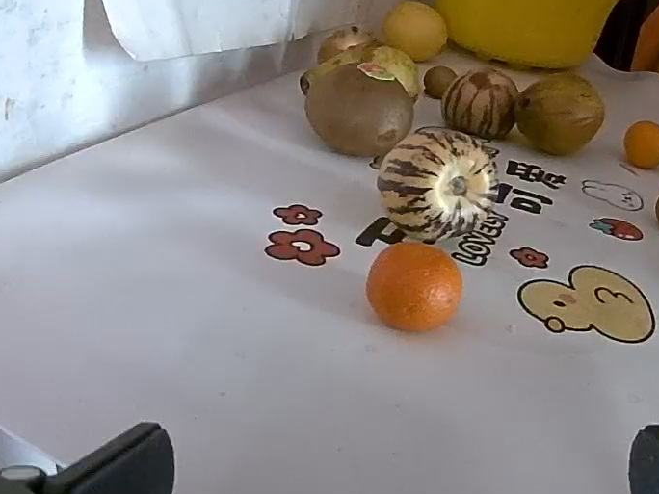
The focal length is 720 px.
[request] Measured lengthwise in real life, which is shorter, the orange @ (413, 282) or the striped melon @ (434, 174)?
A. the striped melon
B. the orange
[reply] B
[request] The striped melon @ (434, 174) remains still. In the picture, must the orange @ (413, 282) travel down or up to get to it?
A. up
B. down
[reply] A
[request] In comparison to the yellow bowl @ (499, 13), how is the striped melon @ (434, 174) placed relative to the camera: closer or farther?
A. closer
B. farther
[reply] A
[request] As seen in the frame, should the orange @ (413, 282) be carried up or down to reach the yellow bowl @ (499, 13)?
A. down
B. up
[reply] B
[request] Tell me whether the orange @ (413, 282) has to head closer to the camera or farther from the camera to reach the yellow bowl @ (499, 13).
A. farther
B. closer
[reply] A
